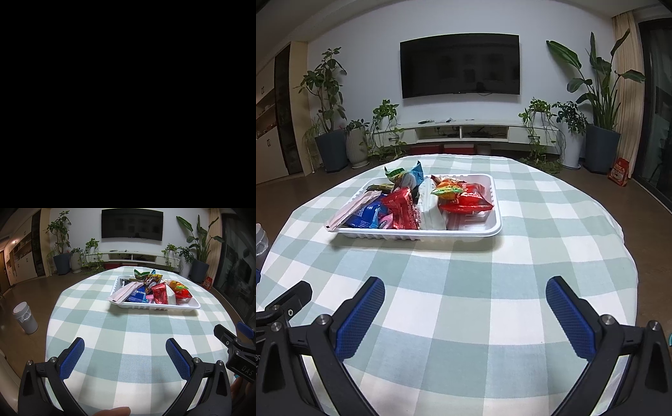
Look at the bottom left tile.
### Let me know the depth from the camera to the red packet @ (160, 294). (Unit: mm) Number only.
273

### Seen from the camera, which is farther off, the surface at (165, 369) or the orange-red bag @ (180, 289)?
orange-red bag @ (180, 289)

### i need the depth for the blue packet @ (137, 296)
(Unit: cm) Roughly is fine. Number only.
28

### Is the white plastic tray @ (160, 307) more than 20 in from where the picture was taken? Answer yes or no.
no

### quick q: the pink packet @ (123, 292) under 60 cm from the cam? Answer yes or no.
yes

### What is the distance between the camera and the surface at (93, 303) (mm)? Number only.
295

